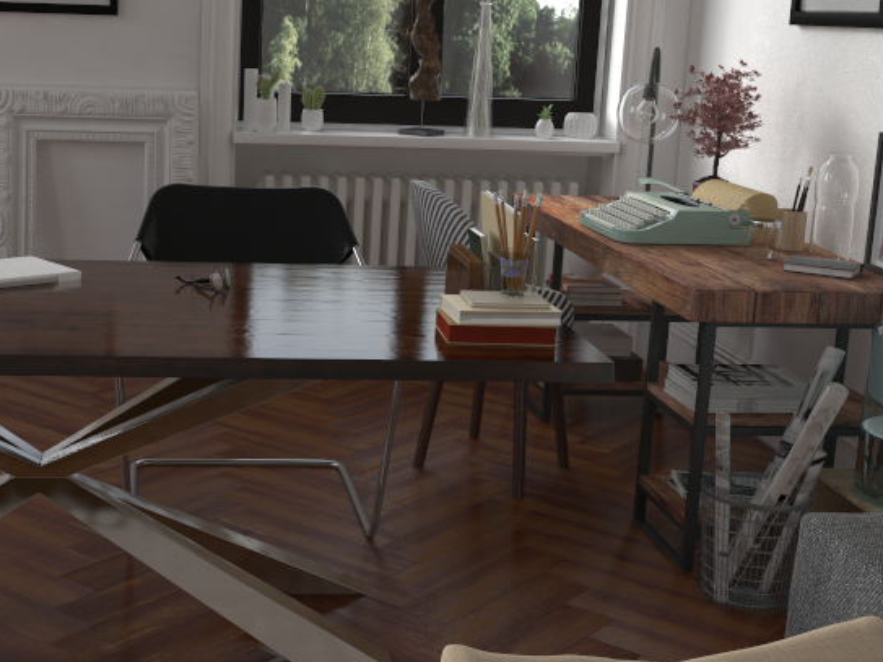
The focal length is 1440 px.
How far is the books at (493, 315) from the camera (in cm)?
291.0
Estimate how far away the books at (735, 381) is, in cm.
380.4
